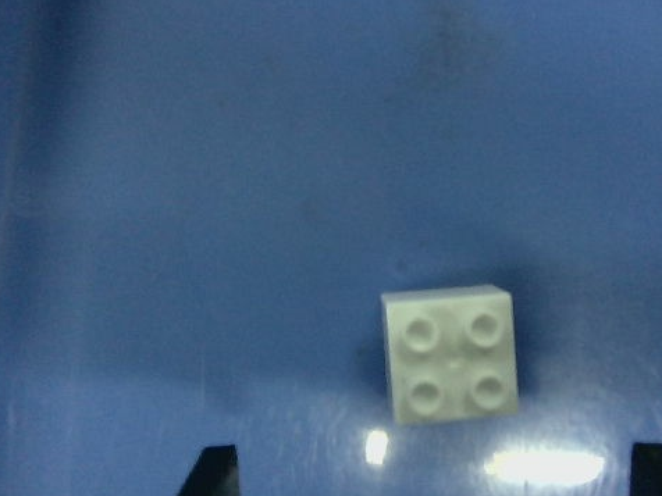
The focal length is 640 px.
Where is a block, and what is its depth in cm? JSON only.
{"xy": [449, 336], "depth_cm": 18.7}
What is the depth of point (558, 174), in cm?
20.5
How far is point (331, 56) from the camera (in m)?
0.20
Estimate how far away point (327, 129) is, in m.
0.20
